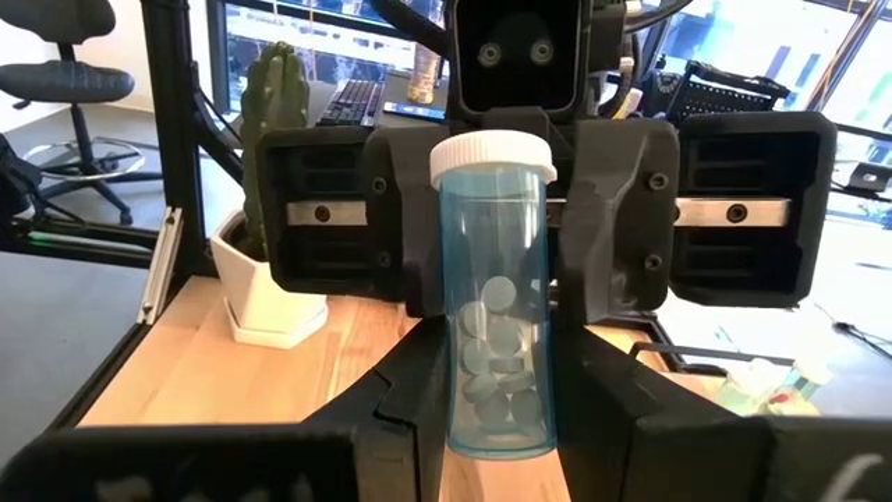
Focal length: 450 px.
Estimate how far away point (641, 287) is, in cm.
13.7
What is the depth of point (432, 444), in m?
0.076
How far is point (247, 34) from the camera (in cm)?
344.0
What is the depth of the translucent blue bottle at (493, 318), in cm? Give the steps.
Physical size ≈ 6.6 cm
Opposite edges: (493, 130), (493, 459)
Size in the image = 459 - 130 = 329 px
Distance from the camera = focal length · physical size / size in the image = 450 · 6.6 / 329 = 9.0 cm
